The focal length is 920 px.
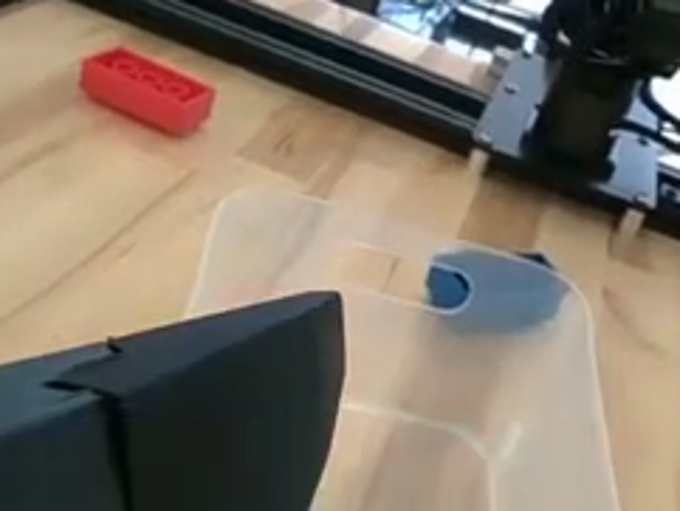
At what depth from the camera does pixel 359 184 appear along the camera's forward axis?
1.760ft

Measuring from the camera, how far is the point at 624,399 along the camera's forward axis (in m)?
0.433

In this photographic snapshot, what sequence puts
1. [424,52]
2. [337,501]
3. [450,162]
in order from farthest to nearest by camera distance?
[424,52] → [450,162] → [337,501]

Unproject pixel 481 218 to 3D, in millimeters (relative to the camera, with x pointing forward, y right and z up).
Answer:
(542, 85, 22)

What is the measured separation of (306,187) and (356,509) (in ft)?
0.720

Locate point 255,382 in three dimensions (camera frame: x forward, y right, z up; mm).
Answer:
(84, -7, -11)

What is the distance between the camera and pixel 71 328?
38.5 cm

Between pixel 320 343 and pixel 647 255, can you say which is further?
pixel 647 255

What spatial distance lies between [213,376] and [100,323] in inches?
12.74

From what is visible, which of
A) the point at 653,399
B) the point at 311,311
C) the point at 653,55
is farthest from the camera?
the point at 653,55

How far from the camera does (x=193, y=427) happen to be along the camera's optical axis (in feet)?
0.246

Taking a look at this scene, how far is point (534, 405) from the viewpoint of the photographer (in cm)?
41.2

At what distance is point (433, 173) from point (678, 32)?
6.82 inches

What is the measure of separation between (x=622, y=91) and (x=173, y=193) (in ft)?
0.927

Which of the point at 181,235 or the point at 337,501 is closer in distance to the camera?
the point at 337,501

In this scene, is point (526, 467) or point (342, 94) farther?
point (342, 94)

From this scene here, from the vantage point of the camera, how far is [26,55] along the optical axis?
1.835ft

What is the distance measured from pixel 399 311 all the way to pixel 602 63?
0.222 meters

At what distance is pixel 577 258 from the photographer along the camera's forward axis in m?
0.532

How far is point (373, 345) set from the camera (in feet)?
1.378

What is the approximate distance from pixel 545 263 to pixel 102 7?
1.137 feet

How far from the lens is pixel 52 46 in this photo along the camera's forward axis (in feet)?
1.881

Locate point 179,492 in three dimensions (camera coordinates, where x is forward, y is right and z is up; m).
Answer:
(0.071, -0.011, -0.017)
